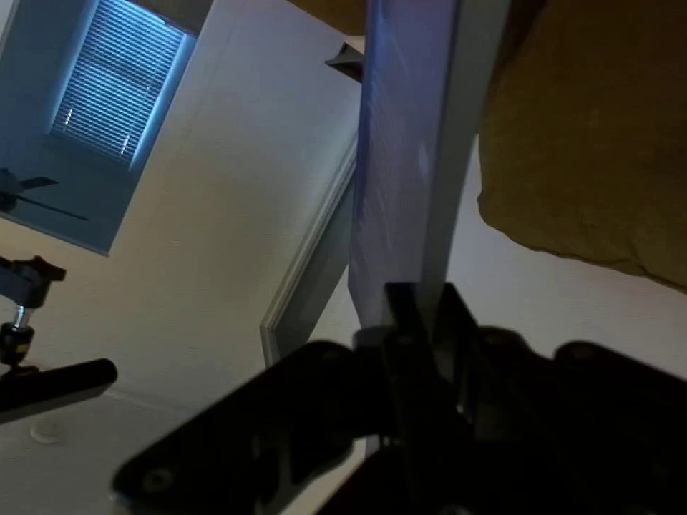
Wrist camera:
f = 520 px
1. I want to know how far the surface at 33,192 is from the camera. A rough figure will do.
207 cm.
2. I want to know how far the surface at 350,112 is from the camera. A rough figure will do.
234 cm.
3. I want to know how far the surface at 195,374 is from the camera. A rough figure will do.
246 cm.
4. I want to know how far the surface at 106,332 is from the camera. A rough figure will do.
229 cm.
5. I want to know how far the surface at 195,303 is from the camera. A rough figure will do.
237 cm.
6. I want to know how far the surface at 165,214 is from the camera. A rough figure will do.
223 cm.
